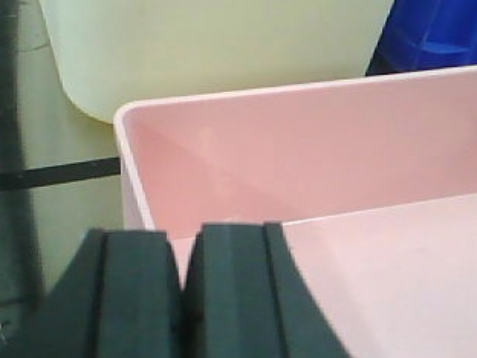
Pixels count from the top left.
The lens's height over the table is 33.9 centimetres.
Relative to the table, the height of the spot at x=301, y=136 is 7.1 centimetres.
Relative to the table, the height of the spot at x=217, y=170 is 5.3 centimetres.
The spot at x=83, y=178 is 0.0 centimetres above the table.
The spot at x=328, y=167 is 4.5 centimetres above the table.
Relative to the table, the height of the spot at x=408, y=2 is 5.9 centimetres.
